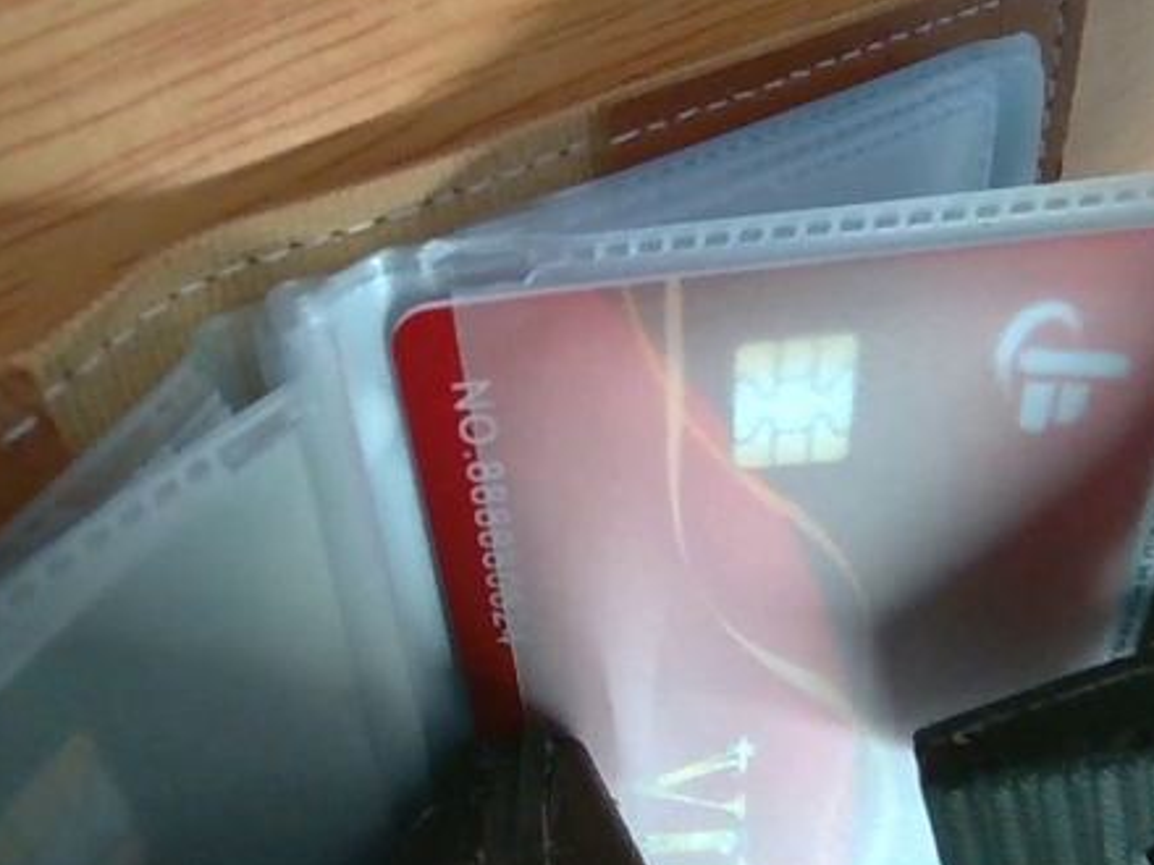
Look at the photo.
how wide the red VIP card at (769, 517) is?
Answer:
54 millimeters.
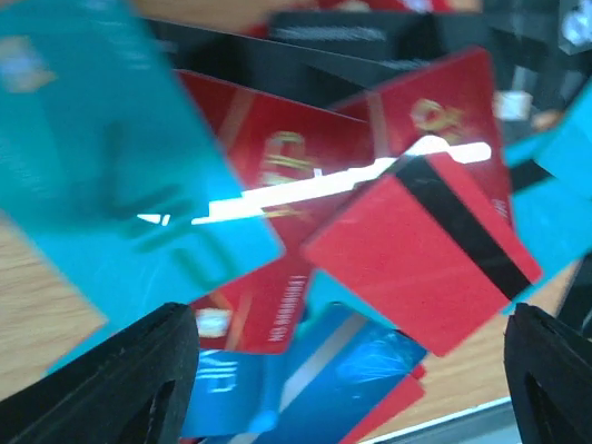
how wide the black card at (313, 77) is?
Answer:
13 millimeters.
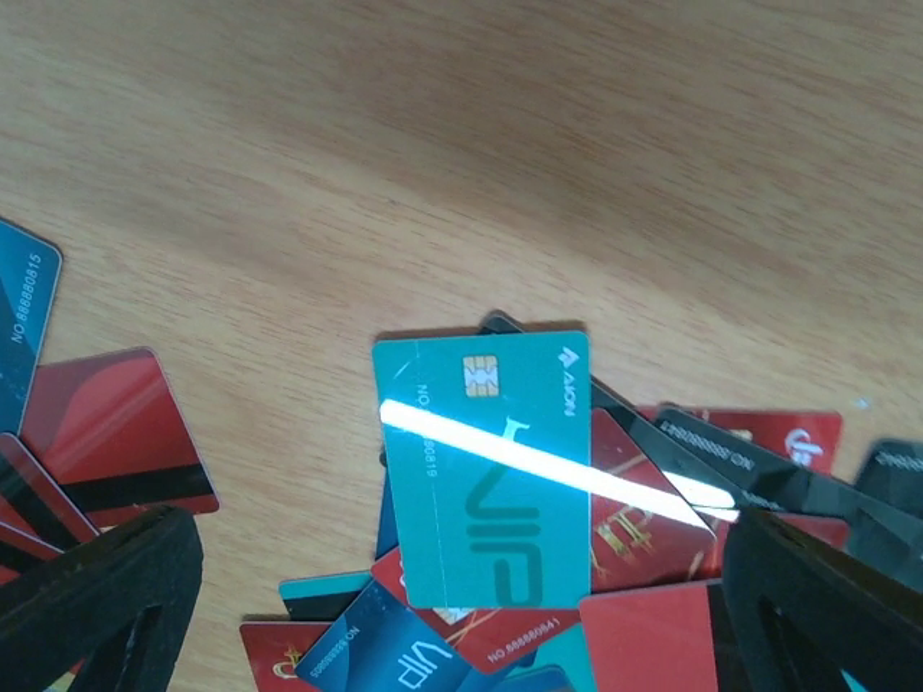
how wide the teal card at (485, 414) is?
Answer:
52 millimeters.
